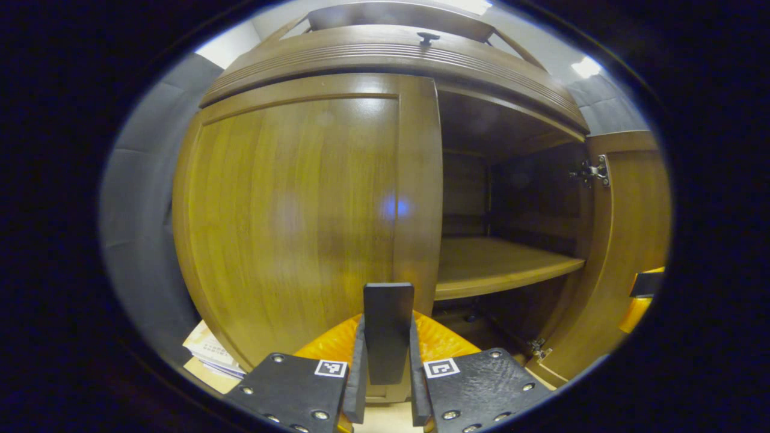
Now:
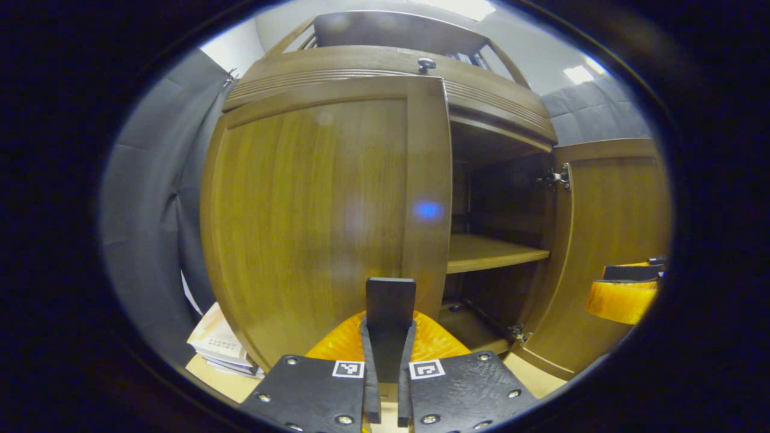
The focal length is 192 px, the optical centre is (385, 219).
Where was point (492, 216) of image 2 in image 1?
[518, 217]
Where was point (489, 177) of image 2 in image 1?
[514, 172]
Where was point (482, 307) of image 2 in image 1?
[501, 318]
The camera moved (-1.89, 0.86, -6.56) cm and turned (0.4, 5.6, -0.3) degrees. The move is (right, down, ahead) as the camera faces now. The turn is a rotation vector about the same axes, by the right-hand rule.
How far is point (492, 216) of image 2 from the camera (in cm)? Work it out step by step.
Match in image 1: (518, 217)
Lens distortion: too large to triangulate
Depth ≈ 48.9 cm
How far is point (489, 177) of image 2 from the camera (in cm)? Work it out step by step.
Match in image 1: (514, 172)
Lens distortion: too large to triangulate
Depth ≈ 49.3 cm
